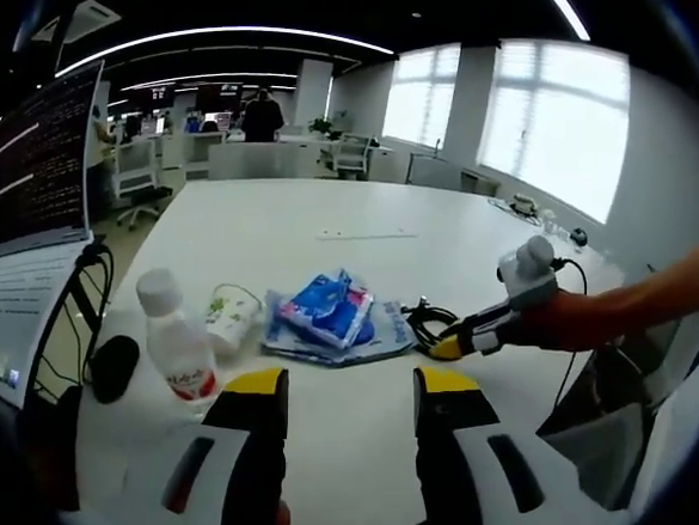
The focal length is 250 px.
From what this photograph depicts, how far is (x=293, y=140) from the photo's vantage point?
2.88m

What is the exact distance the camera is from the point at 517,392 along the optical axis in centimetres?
27.6

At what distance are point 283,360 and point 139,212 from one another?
10.607 feet

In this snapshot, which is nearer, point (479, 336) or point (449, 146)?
point (479, 336)

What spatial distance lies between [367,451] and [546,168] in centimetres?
276.1

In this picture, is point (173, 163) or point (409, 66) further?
point (173, 163)

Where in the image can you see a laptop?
(34,202)

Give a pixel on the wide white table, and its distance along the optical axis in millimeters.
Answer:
(320, 214), 739 millimeters

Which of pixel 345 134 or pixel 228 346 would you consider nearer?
pixel 228 346

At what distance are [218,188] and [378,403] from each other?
0.94 meters

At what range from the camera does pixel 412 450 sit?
0.21 m

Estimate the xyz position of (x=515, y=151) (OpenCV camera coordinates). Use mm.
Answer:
(1798, -1199, 2105)

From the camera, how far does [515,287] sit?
0.23 metres

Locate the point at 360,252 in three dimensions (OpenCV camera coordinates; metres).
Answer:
(0.024, -0.022, 0.572)

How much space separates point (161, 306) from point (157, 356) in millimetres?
44

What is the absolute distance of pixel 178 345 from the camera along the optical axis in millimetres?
143

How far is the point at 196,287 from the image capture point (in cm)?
38.0

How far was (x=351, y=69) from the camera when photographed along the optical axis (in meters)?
5.04

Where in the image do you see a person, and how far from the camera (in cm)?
(261, 115), 223.7 cm

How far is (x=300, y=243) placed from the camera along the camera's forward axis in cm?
56.9
